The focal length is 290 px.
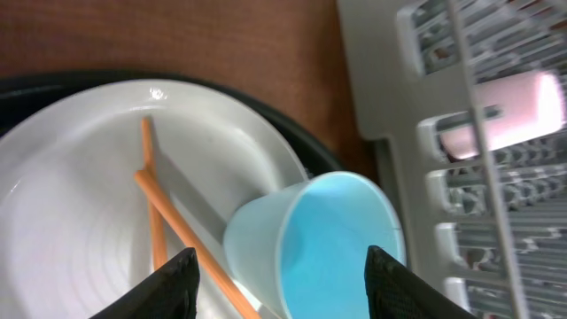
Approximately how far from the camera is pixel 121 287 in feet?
0.506

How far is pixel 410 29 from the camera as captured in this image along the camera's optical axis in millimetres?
241

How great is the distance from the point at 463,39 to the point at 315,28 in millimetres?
126

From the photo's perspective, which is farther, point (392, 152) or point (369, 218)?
point (392, 152)

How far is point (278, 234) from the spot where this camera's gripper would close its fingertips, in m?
0.021

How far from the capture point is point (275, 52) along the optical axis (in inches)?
9.52

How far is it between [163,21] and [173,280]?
18.4cm

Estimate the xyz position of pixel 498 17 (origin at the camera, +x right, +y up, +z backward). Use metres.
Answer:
(0.284, 0.189, -0.377)

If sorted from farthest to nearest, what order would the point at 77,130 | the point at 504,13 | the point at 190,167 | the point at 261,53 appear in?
the point at 504,13 → the point at 261,53 → the point at 190,167 → the point at 77,130

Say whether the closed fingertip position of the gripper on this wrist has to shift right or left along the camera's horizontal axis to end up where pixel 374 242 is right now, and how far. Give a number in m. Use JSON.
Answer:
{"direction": "right", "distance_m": 0.048}

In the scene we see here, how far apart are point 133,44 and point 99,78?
46mm

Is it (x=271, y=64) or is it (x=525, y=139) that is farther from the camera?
(x=525, y=139)

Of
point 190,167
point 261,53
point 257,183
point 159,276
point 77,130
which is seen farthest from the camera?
point 261,53

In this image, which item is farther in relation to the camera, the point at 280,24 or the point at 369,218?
the point at 280,24

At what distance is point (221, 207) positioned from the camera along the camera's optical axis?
0.622 ft

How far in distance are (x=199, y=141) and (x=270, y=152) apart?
0.159 feet

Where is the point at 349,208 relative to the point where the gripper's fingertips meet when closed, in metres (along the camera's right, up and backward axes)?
(0.036, 0.007, -0.061)

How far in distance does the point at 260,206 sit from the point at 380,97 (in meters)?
0.159

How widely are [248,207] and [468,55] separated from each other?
18.6 cm

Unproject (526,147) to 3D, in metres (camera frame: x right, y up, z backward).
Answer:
(0.358, 0.018, -0.420)

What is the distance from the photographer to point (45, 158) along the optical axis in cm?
14.3

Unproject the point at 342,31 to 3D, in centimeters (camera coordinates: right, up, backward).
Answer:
(5.8, 12.9, -28.7)

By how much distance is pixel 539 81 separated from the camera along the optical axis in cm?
24.7

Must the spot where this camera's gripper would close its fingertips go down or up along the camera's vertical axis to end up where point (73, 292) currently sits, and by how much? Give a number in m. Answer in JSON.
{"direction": "down", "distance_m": 0.033}

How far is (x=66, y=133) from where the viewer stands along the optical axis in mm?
147

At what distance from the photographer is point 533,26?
0.402 metres

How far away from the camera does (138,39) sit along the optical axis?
18.6cm
